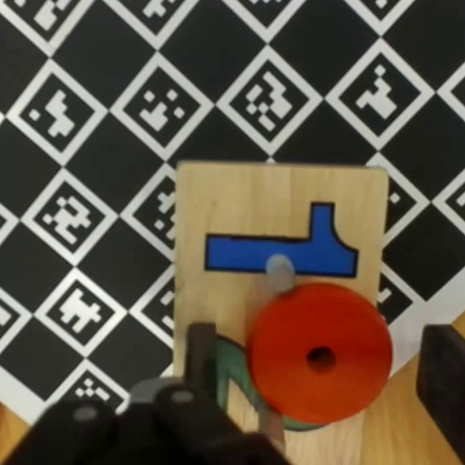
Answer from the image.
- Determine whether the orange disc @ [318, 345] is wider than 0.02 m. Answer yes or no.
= Yes
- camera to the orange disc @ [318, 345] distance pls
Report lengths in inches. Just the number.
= 6.1
